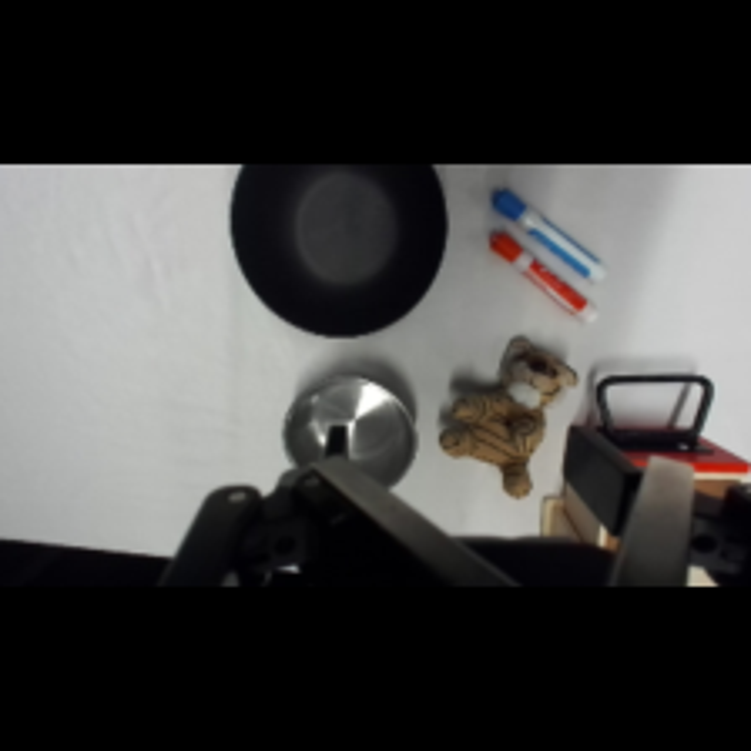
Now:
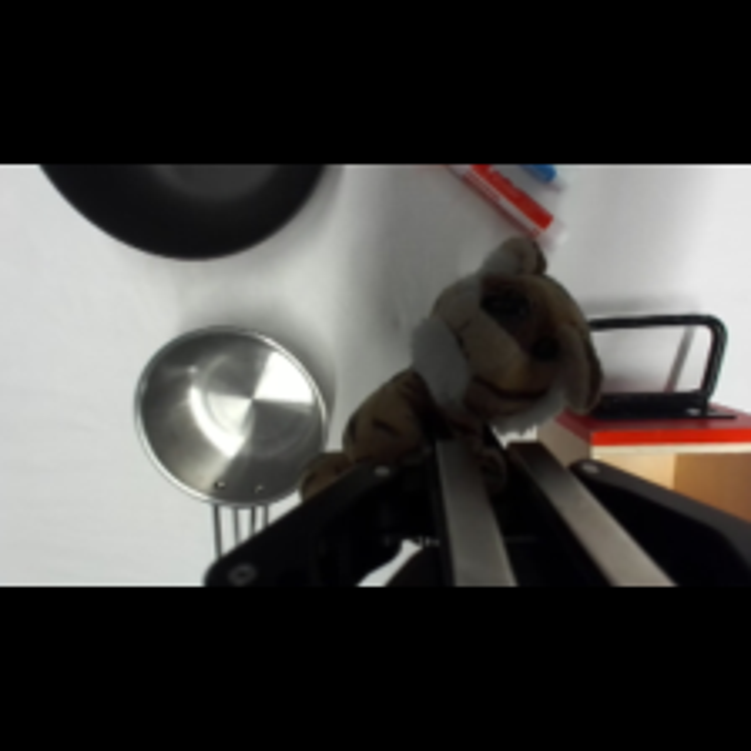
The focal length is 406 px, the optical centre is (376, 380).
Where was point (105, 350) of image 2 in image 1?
[253, 384]
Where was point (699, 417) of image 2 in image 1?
[687, 451]
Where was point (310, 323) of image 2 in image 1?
[401, 370]
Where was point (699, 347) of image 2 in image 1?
[693, 397]
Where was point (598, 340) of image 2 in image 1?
[613, 390]
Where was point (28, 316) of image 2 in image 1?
[201, 359]
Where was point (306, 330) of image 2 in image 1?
[398, 374]
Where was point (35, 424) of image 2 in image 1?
[197, 432]
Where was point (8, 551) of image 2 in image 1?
[168, 521]
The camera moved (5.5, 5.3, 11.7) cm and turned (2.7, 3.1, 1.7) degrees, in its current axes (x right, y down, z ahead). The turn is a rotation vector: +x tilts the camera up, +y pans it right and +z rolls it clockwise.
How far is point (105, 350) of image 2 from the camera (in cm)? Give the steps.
Match in image 1: (253, 384)
Lens distortion: small
With the camera's turn undone = (253, 384) rotated by (-2.7, -3.1, -1.7) degrees = (229, 407)
Parallax in x = 229 - 105 = 124 px
Pixels from centre = 229 - 376 = -147 px
Depth = (focal length * move right - pixels from centre * move ahead) / parallax = (406 * 5.5 - (-147) * 11.7) / 124 = (2233 - (-1719.9)) / 124 = 3952.9 / 124 = 31.9 cm
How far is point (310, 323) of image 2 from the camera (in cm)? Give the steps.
Match in image 1: (401, 370)
Lens distortion: small
With the camera's turn undone = (401, 370) rotated by (-2.7, -3.1, -1.7) degrees = (379, 389)
Parallax in x = 379 - 310 = 69 px
Pixels from centre = 379 - 376 = 3 px
Depth = (focal length * move right - pixels from centre * move ahead) / parallax = (406 * 5.5 - 3 * 11.7) / 69 = (2233 - 35.1) / 69 = 2197.9 / 69 = 31.9 cm
